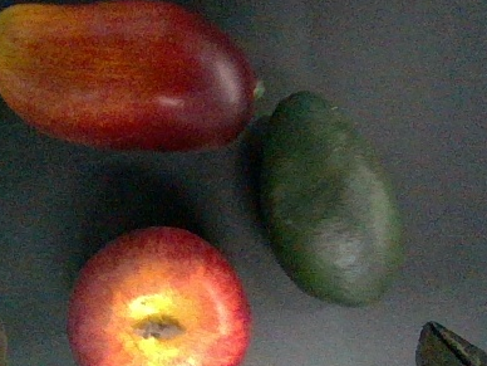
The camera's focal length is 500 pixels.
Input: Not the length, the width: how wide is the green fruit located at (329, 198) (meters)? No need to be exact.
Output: 0.05 meters
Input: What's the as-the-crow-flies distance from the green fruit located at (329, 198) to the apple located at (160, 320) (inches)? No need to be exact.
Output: Straight line: 3 inches.
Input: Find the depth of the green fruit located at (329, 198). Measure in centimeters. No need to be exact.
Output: 20 centimeters from the camera.
